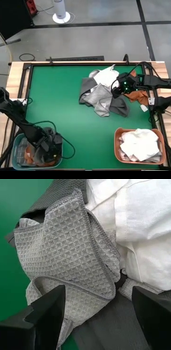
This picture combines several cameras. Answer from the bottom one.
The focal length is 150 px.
[request] wrist cam: the white towel located at (164,221) above or below the jaws' center line, how far
Use a full sentence.
[reply] The end-effector-frame vertical offset from the gripper line to the white towel located at (164,221) comes out to 4.3 cm up.
[request] wrist cam: the light grey waffle cloth located at (66,250) above or below the jaws' center line, how far
Use a full sentence.
[reply] The end-effector-frame vertical offset from the gripper line to the light grey waffle cloth located at (66,250) comes out to 1.0 cm up.
[request] Give the along-axis distance from the fingertip plane to the white towel located at (164,221). Use a full sentence.
[reply] Along where the gripper points, the separation between its tips and the white towel located at (164,221) is 6.8 cm.
[request] Still short of the light grey waffle cloth located at (66,250) after the jaws advance 10 cm straight ahead? True or false?
[reply] false
